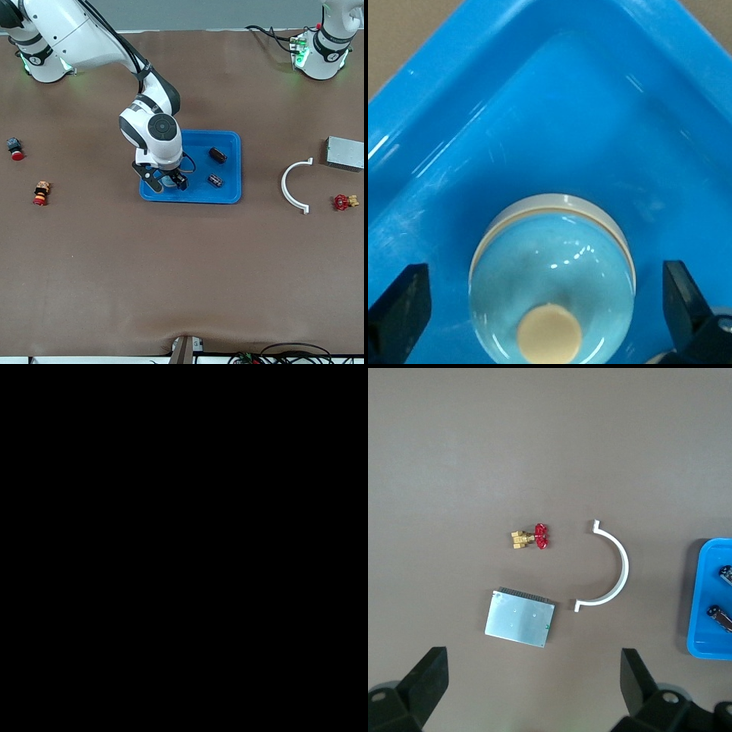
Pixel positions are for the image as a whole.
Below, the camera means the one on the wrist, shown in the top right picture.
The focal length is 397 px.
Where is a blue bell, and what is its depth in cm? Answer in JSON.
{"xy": [551, 291], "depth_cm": 11.9}
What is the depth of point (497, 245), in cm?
12.8
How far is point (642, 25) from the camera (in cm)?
11.8
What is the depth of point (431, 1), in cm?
14.9
